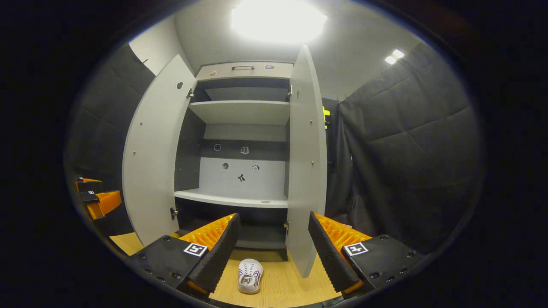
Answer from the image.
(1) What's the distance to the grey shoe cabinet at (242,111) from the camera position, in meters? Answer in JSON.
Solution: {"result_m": 0.61}
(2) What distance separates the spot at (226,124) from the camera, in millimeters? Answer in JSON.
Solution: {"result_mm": 772}
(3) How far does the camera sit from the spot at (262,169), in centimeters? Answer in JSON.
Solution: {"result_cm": 75}
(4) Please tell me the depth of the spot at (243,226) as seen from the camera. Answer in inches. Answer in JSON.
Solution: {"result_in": 23}
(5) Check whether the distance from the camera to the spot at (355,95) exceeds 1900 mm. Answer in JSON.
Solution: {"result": false}
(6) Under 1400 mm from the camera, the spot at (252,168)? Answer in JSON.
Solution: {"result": true}
